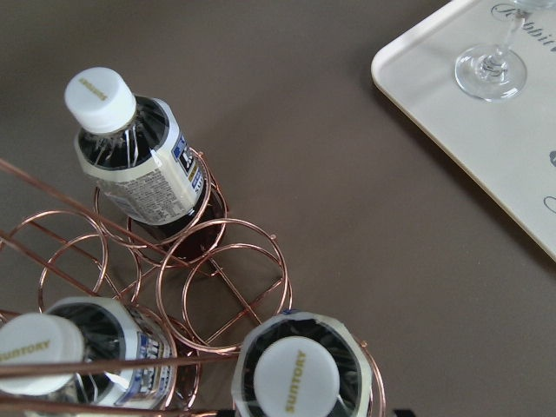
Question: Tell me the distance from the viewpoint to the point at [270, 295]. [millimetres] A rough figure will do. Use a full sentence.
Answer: As far as I can tell, the point at [270, 295] is 367 millimetres from the camera.

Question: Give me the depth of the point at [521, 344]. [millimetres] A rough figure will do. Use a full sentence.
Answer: Seen from the camera, the point at [521, 344] lies at a depth of 328 millimetres.

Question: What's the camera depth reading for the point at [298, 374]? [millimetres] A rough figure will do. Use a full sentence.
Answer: Relative to the camera, the point at [298, 374] sits at a depth of 153 millimetres.

